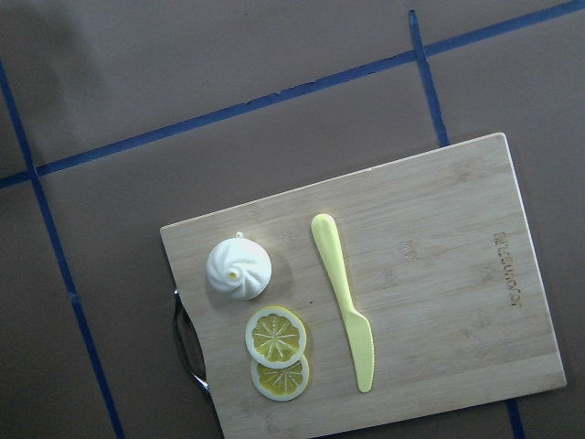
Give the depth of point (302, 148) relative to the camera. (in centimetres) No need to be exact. 40 cm
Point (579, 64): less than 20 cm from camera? no
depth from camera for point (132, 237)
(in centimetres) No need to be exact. 43 cm
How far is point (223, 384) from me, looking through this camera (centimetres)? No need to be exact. 42 cm
